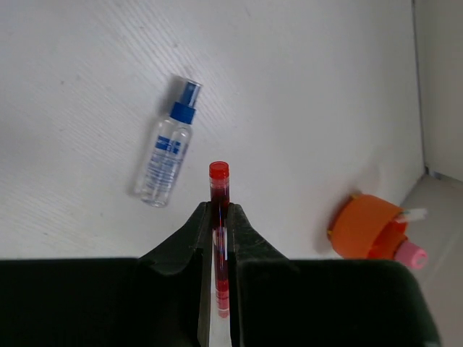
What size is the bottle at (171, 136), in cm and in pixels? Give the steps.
Physical size ≈ 13.4 cm
Opposite edges: (148, 203), (190, 81)
Apparent size = √((190 - 148)² + (203 - 81)²) = 129 px
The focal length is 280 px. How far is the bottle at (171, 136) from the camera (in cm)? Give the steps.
Depth = focal length × physical size / apparent size = 280 × 13.4 / 129 = 29.1 cm
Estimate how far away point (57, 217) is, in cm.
26.3
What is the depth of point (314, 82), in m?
0.390
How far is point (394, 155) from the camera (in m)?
0.636
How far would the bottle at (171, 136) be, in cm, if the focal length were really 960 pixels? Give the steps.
Depth = focal length × physical size / apparent size = 960 × 13.4 / 129 = 99.7 cm
